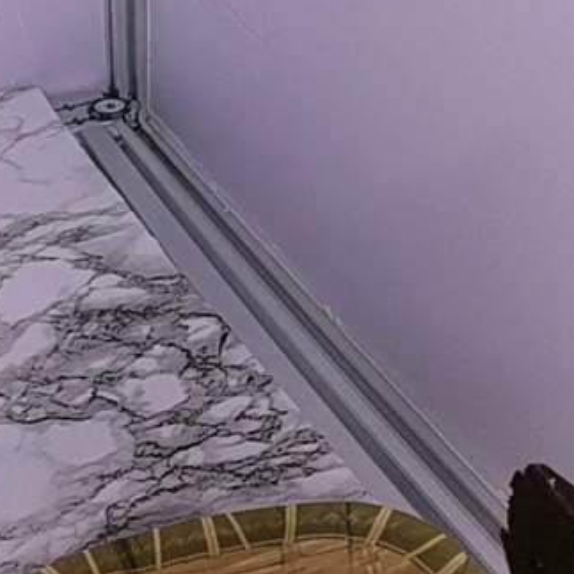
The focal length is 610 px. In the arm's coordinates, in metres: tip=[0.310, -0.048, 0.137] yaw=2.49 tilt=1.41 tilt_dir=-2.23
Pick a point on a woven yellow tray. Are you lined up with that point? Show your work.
Woven yellow tray: pixel (278, 518)
Spot straight below the gripper: below the picture
Error right in the picture ~ 0.016 m
Error up in the picture ~ 0.050 m
Picture right, in the arm's axes = (cos(yaw), sin(yaw)) = (cos(2.49), sin(2.49)) = (-0.795, 0.606)
Picture up, in the arm's axes = (-sin(yaw), cos(yaw)) = (-0.606, -0.795)
Move = error right * picture right + error up * picture up = 0.016 * (-0.795, 0.606) + 0.050 * (-0.606, -0.795) = (-0.043, -0.030) m
New position = tip + move = (0.310, -0.048) + (-0.043, -0.030) = (0.267, -0.078) m
Length of the move = sqrt((-0.043)**2 + (-0.030)**2) = 0.052 m
Lined up (within 0.02 m)? 0.052 >= 0.02, so no
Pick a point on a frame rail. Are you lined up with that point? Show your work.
Frame rail: pixel (278, 299)
Spot straight below the gripper: below the picture
Error right in the picture ~ 0.030 m
Error up in the picture ~ 0.228 m
Picture right, in the arm's axes = (cos(yaw), sin(yaw)) = (cos(2.49), sin(2.49)) = (-0.795, 0.606)
Picture up, in the arm's axes = (-sin(yaw), cos(yaw)) = (-0.606, -0.795)
Move = error right * picture right + error up * picture up = 0.030 * (-0.795, 0.606) + 0.228 * (-0.606, -0.795) = (-0.162, -0.163) m
New position = tip + move = (0.310, -0.048) + (-0.162, -0.163) = (0.148, -0.211) m
Length of the move = sqrt((-0.162)**2 + (-0.163)**2) = 0.230 m
Lined up (within 0.02 m)? 0.230 >= 0.02, so no
